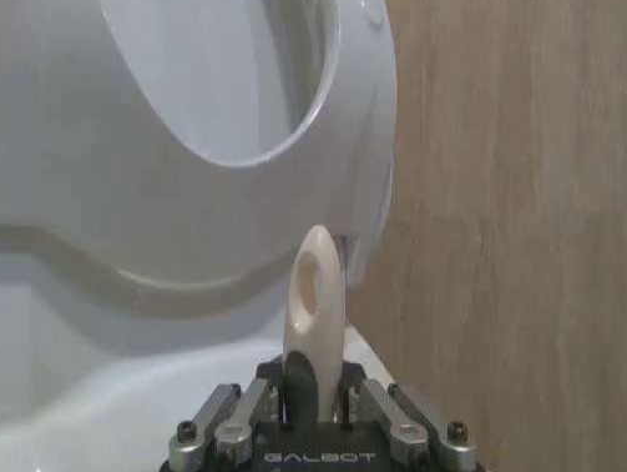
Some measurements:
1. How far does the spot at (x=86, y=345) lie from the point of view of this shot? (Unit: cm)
About 24.9 centimeters from the camera.
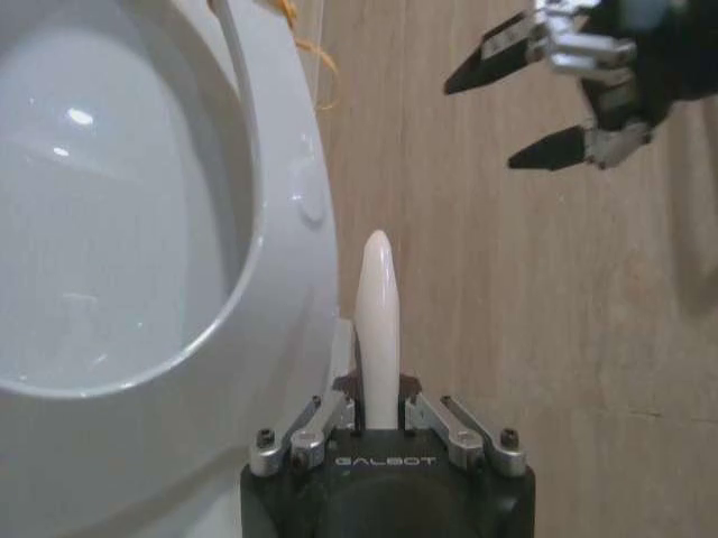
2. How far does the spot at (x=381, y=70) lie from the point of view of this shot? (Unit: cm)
About 78.0 centimeters from the camera.
